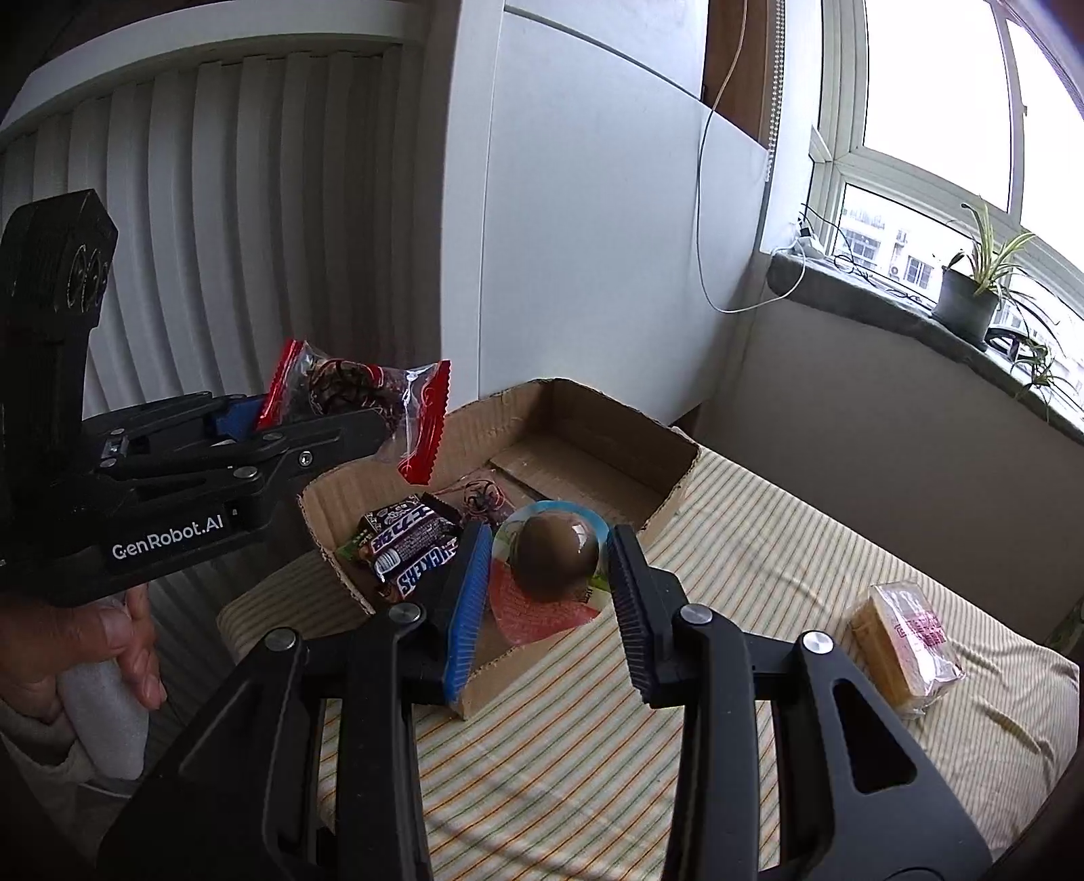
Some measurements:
the small round brown sweet_width = 2.4cm
distance camera to the cardboard box = 40.2cm
nearer item, the crinkly dark snack packet seen at [412, 537] vs the small round brown sweet = The small round brown sweet
